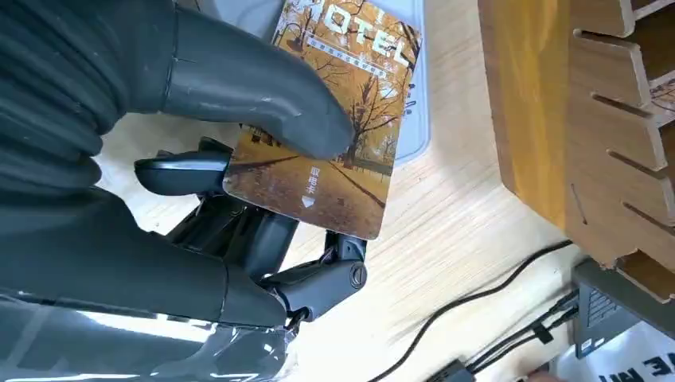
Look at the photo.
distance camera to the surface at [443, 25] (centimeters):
16.6
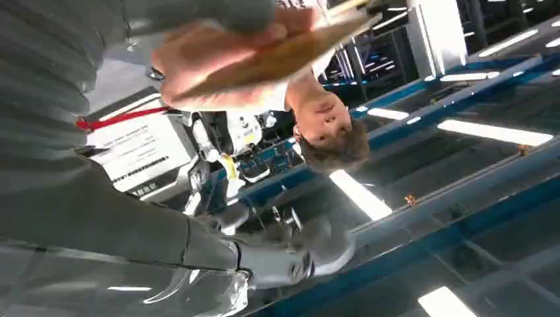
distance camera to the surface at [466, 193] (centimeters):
223.4
